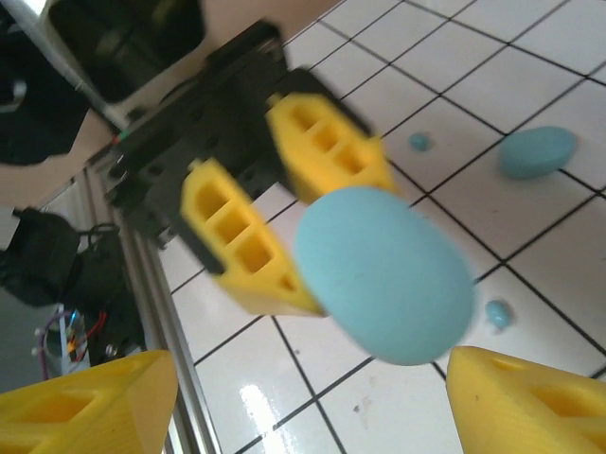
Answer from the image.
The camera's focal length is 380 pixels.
### What's the depth of the surface at [316, 253] in this frame?
roughly 10.9 cm

### Determine whether the case at [383, 274] is located at a distance greater than 4 cm from the camera.
yes

### Distance from camera: which is greater, the surface at [320, 257] or the surface at [369, 73]?
the surface at [369, 73]

### Which object lies further away from the lens, the surface at [447, 15] or the surface at [216, 371]?
the surface at [447, 15]

### What is the depth value of the surface at [392, 243]?
roughly 10.1 cm

